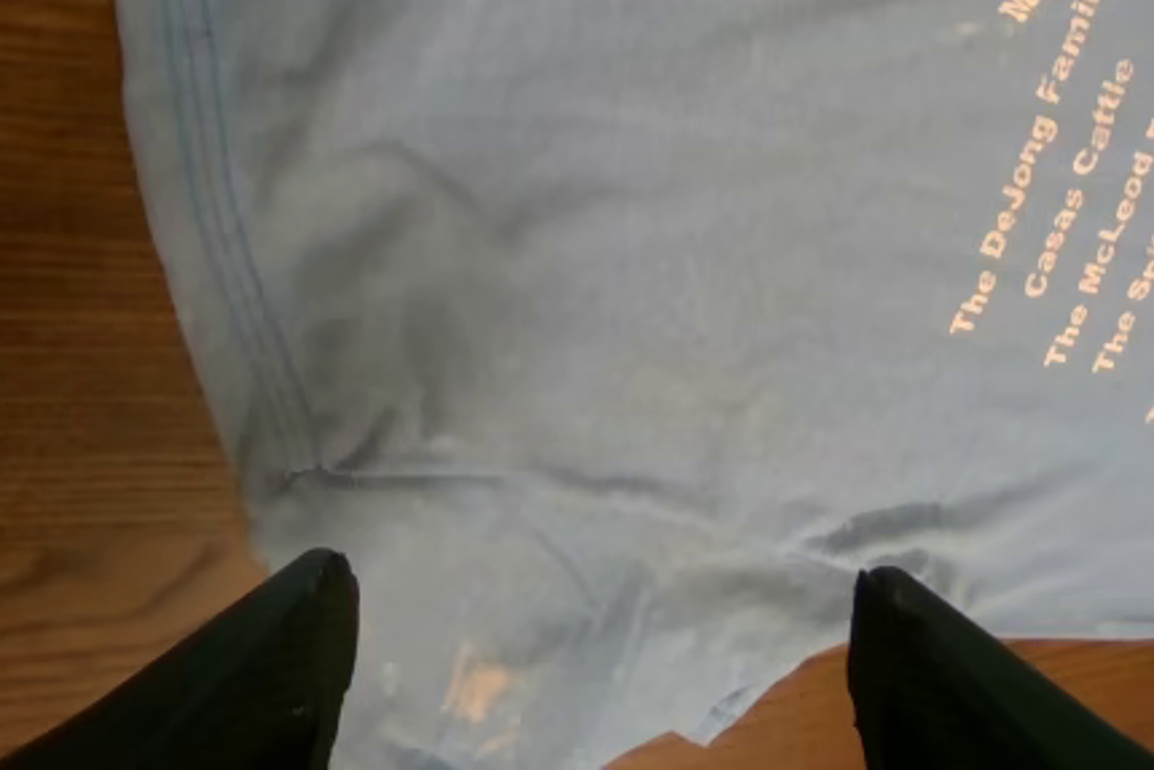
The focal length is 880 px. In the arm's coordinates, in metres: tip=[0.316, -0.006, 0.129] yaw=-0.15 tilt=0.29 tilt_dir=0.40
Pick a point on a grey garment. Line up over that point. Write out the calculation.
Grey garment: pixel (699, 127)
Spot straight below the gripper: (473, 262)
Error right in the image ≈ 0.059 m
Error up in the image ≈ 0.033 m
Image right, in the arm's axes = (cos(yaw), sin(yaw)) = (cos(-0.15), sin(-0.15)) = (0.989, -0.149)
Image up, in the arm's axes = (-sin(yaw), cos(yaw)) = (0.149, 0.989)
Move = error right × image right + error up × image up = 0.059 × (0.989, -0.149) + 0.033 × (0.149, 0.989) = (0.063, 0.024) m
Goal = tip + move = (0.316, -0.006) + (0.063, 0.024) = (0.379, 0.018) m
Length of the move = √(0.063² + 0.024²) = 0.067 m
Lined up already (within 0.02 m)? 0.067 ≥ 0.02, so no
